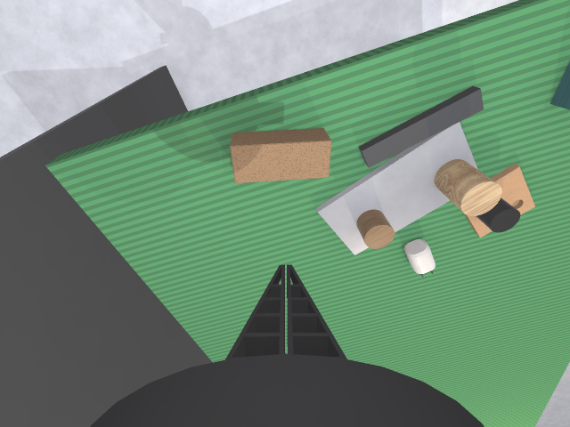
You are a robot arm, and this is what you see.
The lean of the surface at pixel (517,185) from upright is 90°.
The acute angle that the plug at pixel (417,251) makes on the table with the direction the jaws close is 61°.
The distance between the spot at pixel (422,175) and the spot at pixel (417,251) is 3.8 inches.
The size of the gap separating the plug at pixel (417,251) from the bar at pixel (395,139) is 5.1 inches.
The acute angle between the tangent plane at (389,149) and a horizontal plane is 0°.
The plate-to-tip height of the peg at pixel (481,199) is 1.9 inches.
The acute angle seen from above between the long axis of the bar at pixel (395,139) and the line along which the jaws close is 29°.
